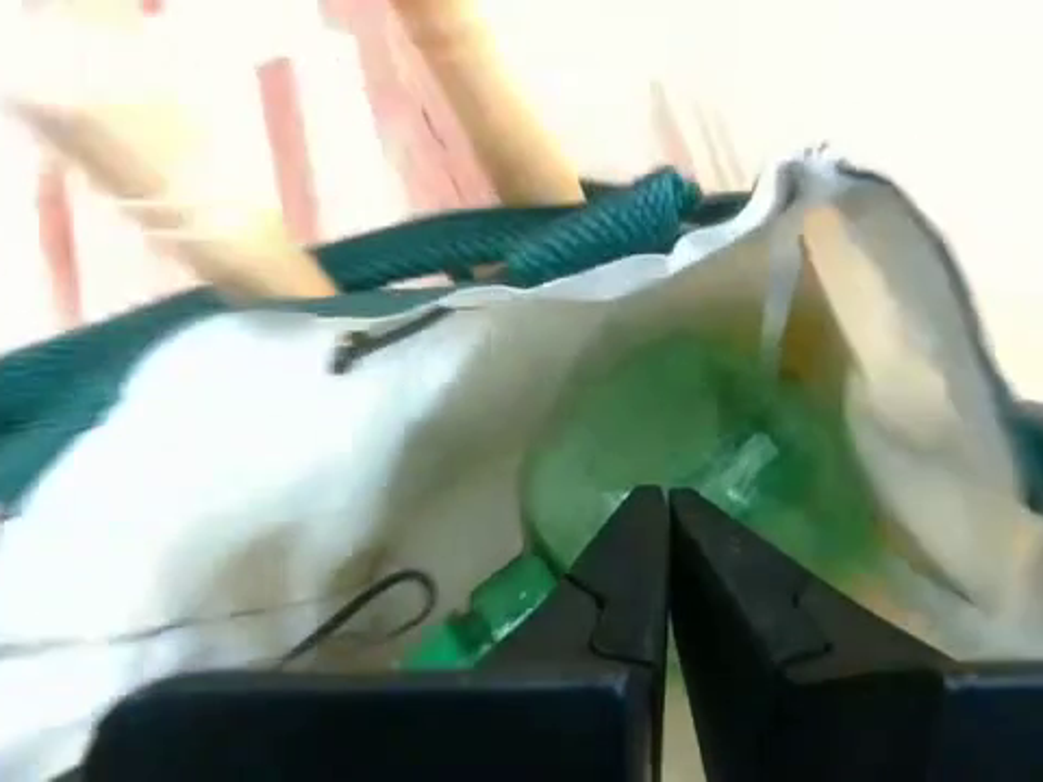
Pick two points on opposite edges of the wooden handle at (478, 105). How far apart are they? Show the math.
Physical size ~ 2.5 cm
Endpoints: (459, 117), (514, 86)
Apparent size = sqrt((514 - 459)**2 + (117 - 86)**2) = 63 px
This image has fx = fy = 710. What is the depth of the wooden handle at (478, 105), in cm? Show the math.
Depth = focal length * physical size / apparent size = 710 * 2.5 / 63 = 28.2 cm
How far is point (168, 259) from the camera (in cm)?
28.3
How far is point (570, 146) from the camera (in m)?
0.270
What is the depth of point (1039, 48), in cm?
25.4
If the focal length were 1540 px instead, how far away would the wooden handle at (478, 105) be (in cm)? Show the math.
Depth = focal length * physical size / apparent size = 1540 * 2.5 / 63 = 61.1 cm
